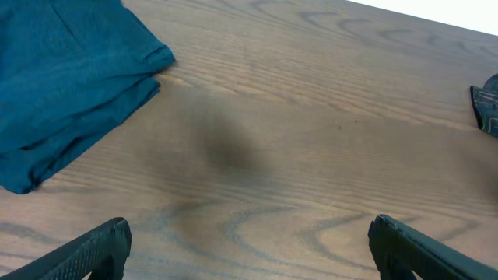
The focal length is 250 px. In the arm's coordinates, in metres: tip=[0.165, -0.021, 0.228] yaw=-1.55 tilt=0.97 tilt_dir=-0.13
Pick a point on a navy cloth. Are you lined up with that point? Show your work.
Navy cloth: at (83, 55)
Where the gripper would land if lowered straight down: (205, 261)
Offset right in the picture ≈ -0.201 m
Offset up in the picture ≈ 0.263 m
Picture right, in the arm's axes = (cos(yaw), sin(yaw)) = (cos(-1.55), sin(-1.55)) = (0.021, -1.000)
Picture up, in the arm's axes = (-sin(yaw), cos(yaw)) = (1.000, 0.021)
Move = offset right * picture right + offset up * picture up = -0.201 * (0.021, -1.000) + 0.263 * (1.000, 0.021) = (0.259, 0.207) m
Goal = tip + move = (0.165, -0.021) + (0.259, 0.207) = (0.424, 0.186) m
Length of the move = sqrt(0.259^2 + 0.207^2) = 0.332 m
Lined up (within 0.02 m)? 0.332 >= 0.02, so no
